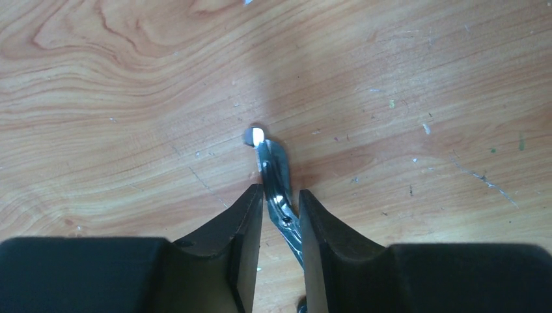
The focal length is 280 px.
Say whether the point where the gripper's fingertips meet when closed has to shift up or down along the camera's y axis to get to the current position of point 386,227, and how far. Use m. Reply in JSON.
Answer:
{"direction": "down", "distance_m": 0.019}

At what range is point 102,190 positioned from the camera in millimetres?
168

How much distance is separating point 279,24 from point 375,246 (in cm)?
9.7

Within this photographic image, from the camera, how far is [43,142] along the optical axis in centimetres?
15.9

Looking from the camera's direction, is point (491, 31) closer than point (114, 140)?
Yes

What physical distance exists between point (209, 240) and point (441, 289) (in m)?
0.061

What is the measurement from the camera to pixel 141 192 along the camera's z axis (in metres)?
0.165

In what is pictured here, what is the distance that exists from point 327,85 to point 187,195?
98mm

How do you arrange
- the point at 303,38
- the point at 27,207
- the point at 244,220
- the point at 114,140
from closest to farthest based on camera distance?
the point at 244,220 → the point at 303,38 → the point at 114,140 → the point at 27,207

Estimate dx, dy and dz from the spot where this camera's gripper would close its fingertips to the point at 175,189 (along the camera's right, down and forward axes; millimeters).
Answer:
(-60, -1, 11)

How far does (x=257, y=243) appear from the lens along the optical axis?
0.128 metres

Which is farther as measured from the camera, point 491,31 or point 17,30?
point 17,30

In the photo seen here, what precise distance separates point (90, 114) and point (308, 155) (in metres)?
0.118

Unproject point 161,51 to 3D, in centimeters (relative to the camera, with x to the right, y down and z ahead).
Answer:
(-5.6, -5.1, 13.1)

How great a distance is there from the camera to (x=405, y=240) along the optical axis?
15.6cm

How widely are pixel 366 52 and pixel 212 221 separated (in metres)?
0.094

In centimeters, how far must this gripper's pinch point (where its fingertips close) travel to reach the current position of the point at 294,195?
0.9

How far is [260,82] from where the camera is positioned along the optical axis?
131 millimetres

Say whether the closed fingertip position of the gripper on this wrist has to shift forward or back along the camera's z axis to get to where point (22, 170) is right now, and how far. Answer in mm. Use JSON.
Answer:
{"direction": "forward", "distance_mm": 20}

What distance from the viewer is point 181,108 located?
14.1 centimetres

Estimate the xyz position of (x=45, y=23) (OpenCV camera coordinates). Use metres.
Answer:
(-0.112, -0.064, 0.132)

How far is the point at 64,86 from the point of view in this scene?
5.66 inches

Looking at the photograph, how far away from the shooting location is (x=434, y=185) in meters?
0.141

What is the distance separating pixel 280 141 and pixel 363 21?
6.5 centimetres

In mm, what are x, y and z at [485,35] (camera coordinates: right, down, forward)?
(83, -50, 113)

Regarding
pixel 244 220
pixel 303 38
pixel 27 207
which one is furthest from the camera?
pixel 27 207
